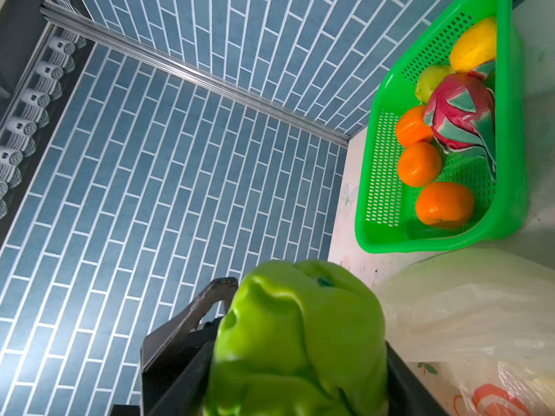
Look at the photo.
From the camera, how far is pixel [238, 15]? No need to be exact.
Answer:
about 57 cm
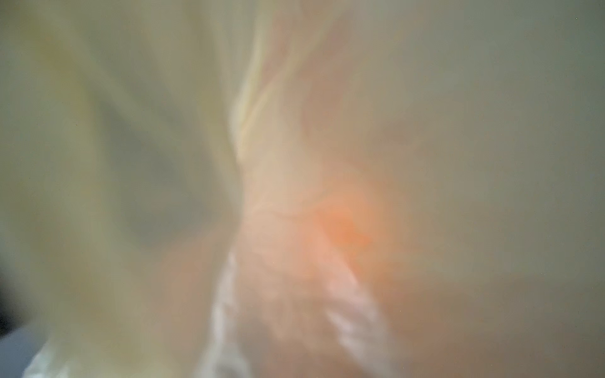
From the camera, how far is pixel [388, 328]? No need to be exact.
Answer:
about 10 cm
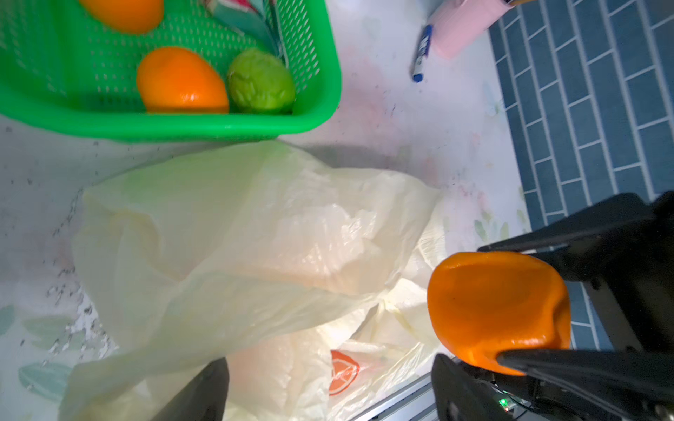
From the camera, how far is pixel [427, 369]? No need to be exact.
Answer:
about 37 cm
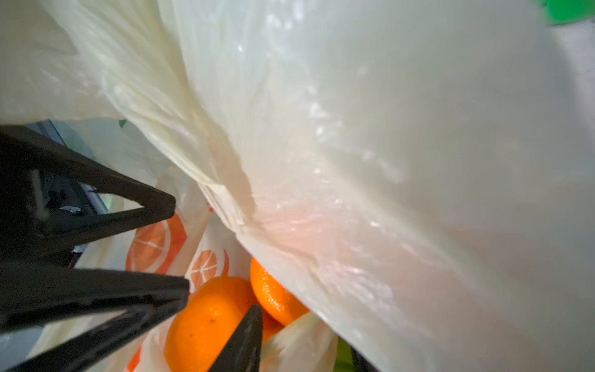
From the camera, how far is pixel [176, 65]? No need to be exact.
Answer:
about 8 cm
